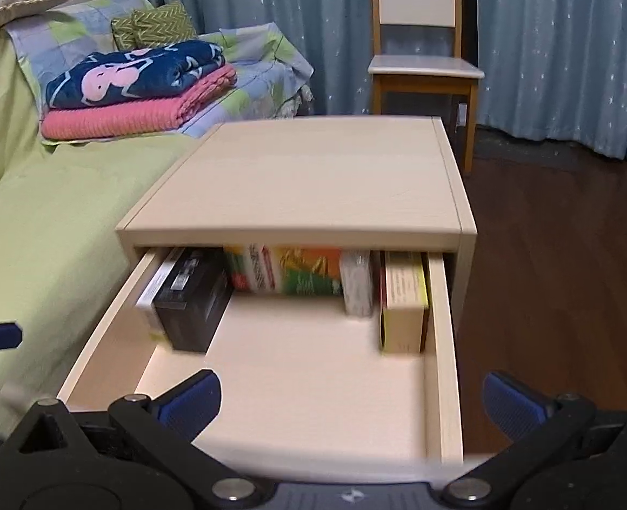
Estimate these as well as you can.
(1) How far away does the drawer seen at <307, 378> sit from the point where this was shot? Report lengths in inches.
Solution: 15.5
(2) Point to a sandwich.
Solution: no sandwich in this image
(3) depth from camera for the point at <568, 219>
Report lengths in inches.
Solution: 46.5
